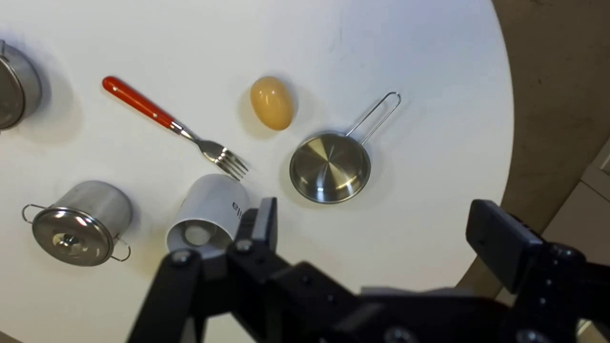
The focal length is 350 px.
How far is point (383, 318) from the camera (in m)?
0.076
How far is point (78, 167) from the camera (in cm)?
45.5
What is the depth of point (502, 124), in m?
0.417
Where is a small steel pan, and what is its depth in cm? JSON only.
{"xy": [330, 168], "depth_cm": 42.7}
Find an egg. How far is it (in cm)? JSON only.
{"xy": [272, 104], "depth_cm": 37.6}
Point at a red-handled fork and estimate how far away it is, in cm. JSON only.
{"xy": [142, 105], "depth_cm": 40.5}
